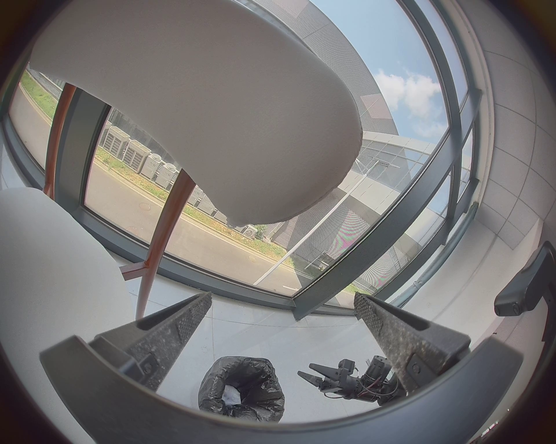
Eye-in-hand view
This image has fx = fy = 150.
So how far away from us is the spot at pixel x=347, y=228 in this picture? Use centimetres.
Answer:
89.6
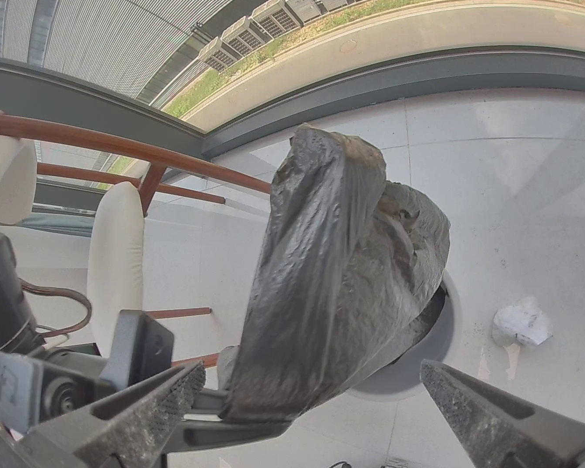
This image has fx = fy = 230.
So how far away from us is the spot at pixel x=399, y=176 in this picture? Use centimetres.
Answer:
49.9
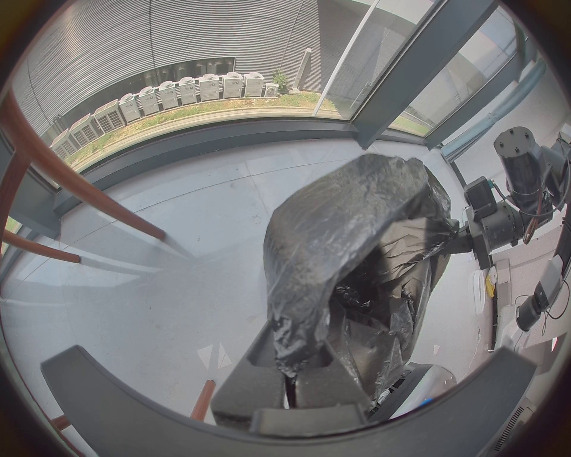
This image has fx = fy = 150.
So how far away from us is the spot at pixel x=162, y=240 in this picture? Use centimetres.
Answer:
35.7
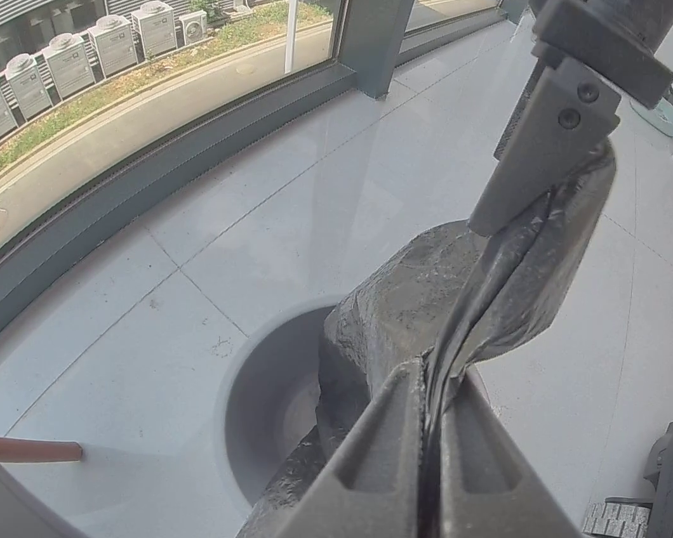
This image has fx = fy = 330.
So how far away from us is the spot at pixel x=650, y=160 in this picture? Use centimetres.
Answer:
94.5
